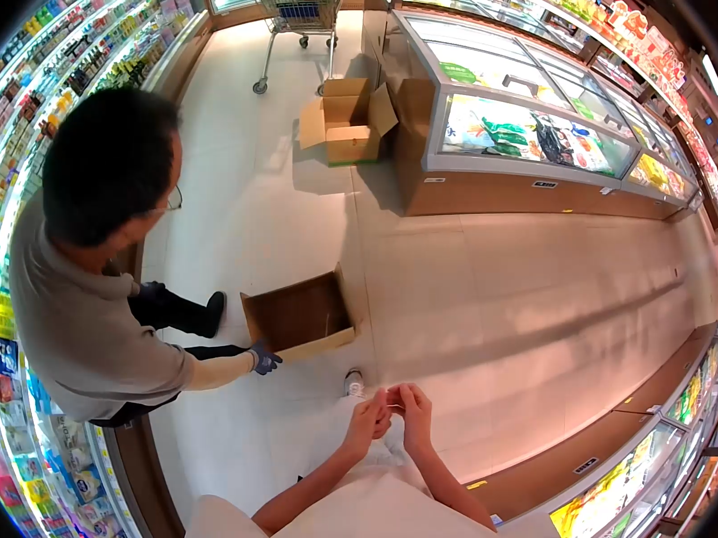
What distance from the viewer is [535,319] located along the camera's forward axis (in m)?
1.37

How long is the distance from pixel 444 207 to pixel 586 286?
1170mm

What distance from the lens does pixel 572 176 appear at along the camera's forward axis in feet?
3.85

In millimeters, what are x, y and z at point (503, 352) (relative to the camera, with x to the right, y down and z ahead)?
(792, 450, 1309)

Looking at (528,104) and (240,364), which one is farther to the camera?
(528,104)

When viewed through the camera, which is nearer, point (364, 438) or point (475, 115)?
point (364, 438)

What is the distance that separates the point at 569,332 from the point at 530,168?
111.1 centimetres

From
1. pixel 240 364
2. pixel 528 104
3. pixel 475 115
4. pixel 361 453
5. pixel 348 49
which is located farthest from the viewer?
pixel 348 49

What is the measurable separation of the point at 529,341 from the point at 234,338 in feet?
5.32

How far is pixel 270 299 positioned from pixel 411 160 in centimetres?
95.6

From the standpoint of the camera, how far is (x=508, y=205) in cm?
148.4

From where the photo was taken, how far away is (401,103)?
1392 mm

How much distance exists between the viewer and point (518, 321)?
4.436ft

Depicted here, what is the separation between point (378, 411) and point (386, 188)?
4.394ft

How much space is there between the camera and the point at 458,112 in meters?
1.03

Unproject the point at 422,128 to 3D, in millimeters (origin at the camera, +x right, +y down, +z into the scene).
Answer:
(339, -753, 1309)

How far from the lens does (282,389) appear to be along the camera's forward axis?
3.897 feet

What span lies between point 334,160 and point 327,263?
0.60 m

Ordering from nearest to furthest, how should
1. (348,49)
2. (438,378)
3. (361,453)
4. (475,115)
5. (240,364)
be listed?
(361,453), (240,364), (475,115), (438,378), (348,49)

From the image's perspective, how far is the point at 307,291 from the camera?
48.21 inches

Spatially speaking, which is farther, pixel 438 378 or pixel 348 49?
pixel 348 49

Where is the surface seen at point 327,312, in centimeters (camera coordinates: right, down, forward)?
(-15.0, 21.1, 132.3)

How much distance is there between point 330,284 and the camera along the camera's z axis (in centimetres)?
126.8
